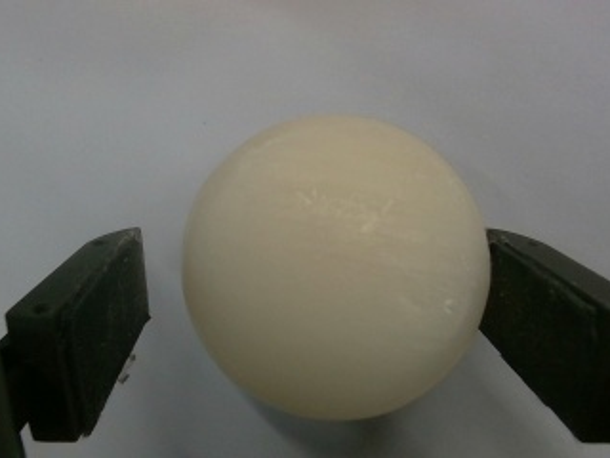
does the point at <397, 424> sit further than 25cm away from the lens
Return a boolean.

False

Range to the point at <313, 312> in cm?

8.4

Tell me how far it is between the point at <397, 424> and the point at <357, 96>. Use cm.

9.2

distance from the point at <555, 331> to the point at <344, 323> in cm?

3.7

